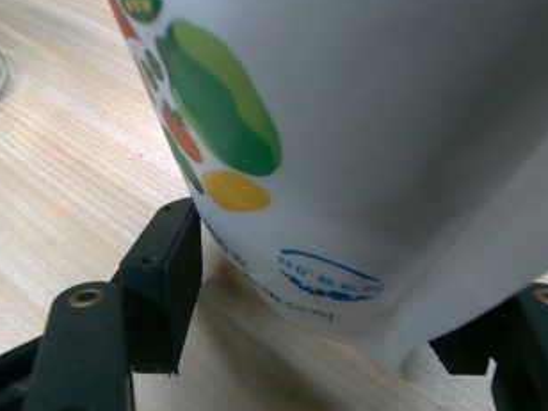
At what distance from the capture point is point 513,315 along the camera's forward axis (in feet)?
0.208

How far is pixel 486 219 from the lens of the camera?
5.0 centimetres

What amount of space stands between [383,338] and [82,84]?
0.147 m

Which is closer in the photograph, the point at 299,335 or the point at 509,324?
the point at 509,324

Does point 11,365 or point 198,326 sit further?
point 198,326

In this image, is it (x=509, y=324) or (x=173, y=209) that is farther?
(x=173, y=209)

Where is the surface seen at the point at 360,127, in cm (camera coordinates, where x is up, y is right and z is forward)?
(0.8, 0.9, 4.0)

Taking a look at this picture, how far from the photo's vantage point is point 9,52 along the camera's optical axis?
0.546 ft

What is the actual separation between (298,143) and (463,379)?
0.084m

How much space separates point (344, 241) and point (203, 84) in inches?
1.29

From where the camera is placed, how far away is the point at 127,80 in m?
0.154

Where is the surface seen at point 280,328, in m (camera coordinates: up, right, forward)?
(-0.032, 0.002, 0.103)

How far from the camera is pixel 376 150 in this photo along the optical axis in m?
0.042

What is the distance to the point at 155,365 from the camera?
0.072m

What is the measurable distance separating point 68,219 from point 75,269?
0.018 m

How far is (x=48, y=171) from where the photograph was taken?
131 mm

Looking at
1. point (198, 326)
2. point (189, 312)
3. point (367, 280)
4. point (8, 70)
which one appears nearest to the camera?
point (367, 280)

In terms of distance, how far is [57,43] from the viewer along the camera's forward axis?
169 mm

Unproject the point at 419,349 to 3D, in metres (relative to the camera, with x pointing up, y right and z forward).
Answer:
(-0.037, 0.037, 0.100)

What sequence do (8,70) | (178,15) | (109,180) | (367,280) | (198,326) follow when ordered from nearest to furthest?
(178,15) < (367,280) < (198,326) < (109,180) < (8,70)

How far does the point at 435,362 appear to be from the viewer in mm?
98

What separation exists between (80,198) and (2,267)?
30 mm

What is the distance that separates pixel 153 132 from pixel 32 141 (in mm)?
45
